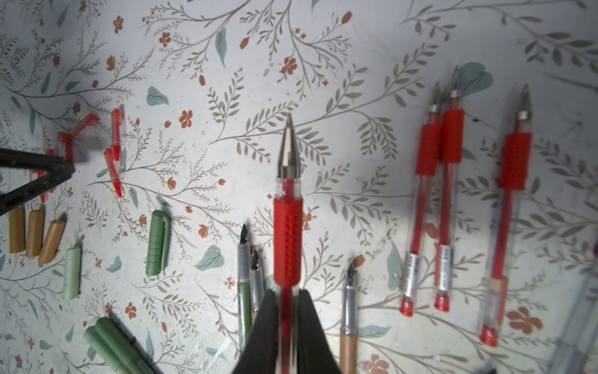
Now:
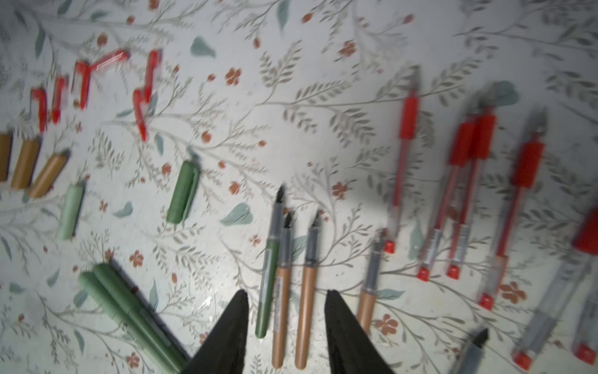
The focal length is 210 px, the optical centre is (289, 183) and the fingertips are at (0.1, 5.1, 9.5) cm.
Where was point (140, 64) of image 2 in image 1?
[108, 123]
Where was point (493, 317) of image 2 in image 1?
[502, 352]
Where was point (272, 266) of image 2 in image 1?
[246, 312]
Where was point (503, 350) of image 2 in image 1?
out of view
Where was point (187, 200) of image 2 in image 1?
[163, 249]
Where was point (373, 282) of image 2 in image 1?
[351, 322]
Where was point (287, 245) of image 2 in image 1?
[259, 286]
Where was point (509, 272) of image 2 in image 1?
[514, 295]
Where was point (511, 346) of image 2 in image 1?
out of view
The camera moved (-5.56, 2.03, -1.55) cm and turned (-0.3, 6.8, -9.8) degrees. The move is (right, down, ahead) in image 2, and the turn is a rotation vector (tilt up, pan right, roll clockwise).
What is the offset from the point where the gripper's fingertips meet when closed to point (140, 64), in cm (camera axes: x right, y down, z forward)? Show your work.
Same point in image 1: (108, 123)
Lens distortion: small
Without the rotation = (108, 123) rotated by (0.3, -6.8, 9.8) degrees = (74, 79)
Parallax in x = 74 − 140 = -66 px
Pixels from centre = 74 − 289 = -215 px
Depth = (focal length × move right − pixels from centre × move ahead) / parallax = (210 × (-5.56) − (-215) × (-1.55)) / (-66) = (-1167.6 − 333.25) / (-66) = -1500.85 / (-66) = 22.7 cm
Right of the camera ≈ -16.1 cm
Down from the camera ≈ -12.1 cm
Offset = (right, down, depth) − fingertips = (-16.1, -12.1, 22.7) − (0.1, 5.1, 9.5) = (-16.2, -17.2, 13.2) cm
If I closed now, would that point be between the fingertips? no
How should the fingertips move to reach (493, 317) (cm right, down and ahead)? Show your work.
Same point in image 1: (502, 352)
Lens distortion: small
Without the rotation = (502, 352) rotated by (0.3, -6.8, 9.8) degrees = (429, 363)
Parallax in x = 429 − 493 = -64 px
Pixels from centre = 429 − 289 = 140 px
Depth = (focal length × move right − pixels from centre × move ahead) / parallax = (210 × (-5.56) − 140 × (-1.55)) / (-64) = (-1167.6 − (-217)) / (-64) = -950.6 / (-64) = 14.9 cm
Right of the camera ≈ 14.5 cm
Down from the camera ≈ 8.9 cm
Offset = (right, down, depth) − fingertips = (14.5, 8.9, 14.9) − (0.1, 5.1, 9.5) = (14.4, 3.8, 5.4) cm
If I closed now, would that point be between the fingertips? no
